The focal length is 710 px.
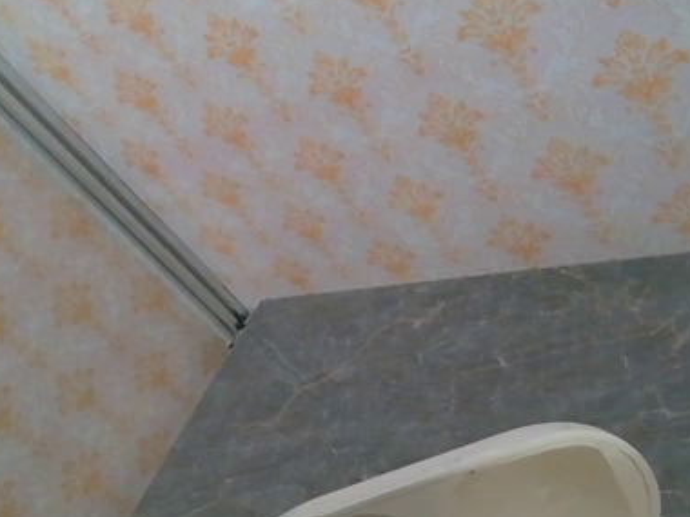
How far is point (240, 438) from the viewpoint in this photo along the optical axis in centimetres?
69.7

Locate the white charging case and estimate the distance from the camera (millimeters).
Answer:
(498, 497), 93 millimeters

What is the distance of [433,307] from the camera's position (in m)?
0.67

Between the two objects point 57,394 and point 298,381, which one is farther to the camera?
point 57,394

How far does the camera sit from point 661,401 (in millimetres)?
454

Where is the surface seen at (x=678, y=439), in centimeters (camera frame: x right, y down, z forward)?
(20.8, 11.3, 42.9)

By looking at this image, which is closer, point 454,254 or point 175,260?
point 454,254

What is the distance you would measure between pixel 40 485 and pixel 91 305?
0.653 ft

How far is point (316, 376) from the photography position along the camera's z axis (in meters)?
0.70

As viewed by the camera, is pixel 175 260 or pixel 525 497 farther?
pixel 175 260

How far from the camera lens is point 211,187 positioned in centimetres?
74.8

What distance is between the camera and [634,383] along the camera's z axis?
47.7 cm

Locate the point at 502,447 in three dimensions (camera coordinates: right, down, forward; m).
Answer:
(0.021, 0.025, 0.092)

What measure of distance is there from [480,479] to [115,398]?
772 mm

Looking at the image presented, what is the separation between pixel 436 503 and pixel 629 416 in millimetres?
414

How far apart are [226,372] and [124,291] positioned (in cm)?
15.3

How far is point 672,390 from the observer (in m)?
0.46

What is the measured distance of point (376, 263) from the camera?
0.72 m
